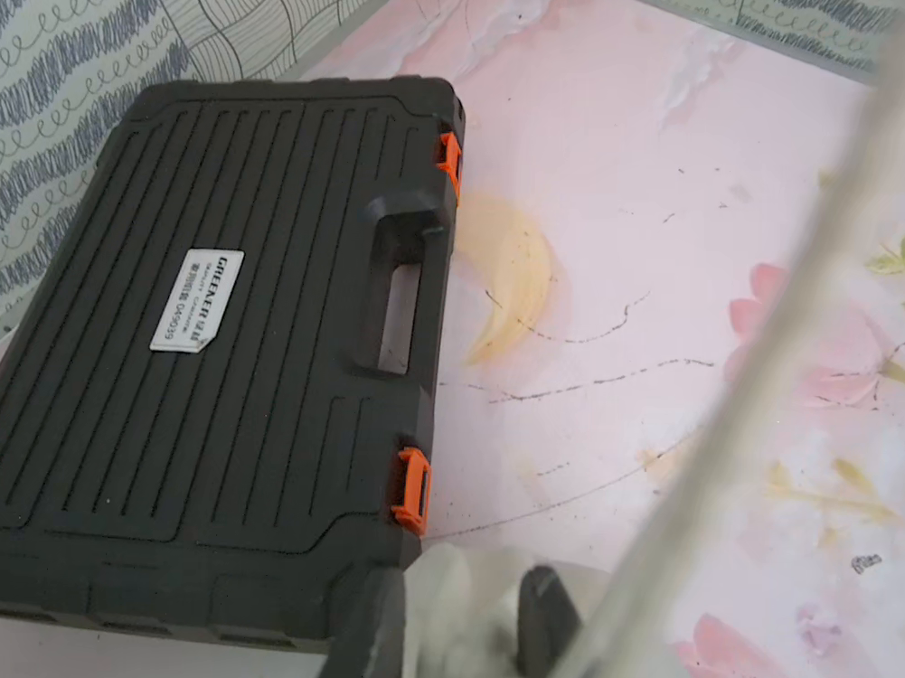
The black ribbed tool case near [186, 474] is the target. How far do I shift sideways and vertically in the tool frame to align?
The sideways and vertical offset from the gripper's axis to the black ribbed tool case near [186, 474] is 149 mm to the left and 159 mm down.

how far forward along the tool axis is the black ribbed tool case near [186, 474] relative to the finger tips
The approach depth from the fingertips to the black ribbed tool case is about 184 mm.

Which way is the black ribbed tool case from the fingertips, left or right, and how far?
The side offset from the fingertips to the black ribbed tool case works out to 149 mm to the left.

